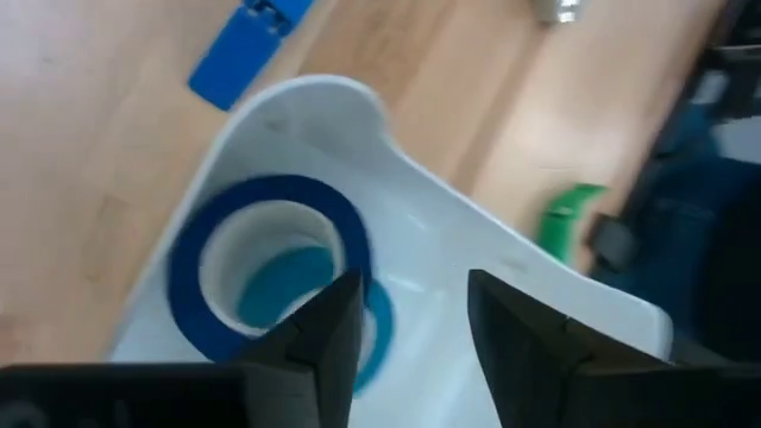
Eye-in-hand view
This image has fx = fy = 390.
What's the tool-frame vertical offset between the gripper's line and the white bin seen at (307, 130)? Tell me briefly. Go 3.6 centimeters up.
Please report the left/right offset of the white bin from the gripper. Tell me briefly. My estimate is 4.1 centimeters to the left.
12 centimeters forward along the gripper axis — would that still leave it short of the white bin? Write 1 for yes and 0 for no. 0
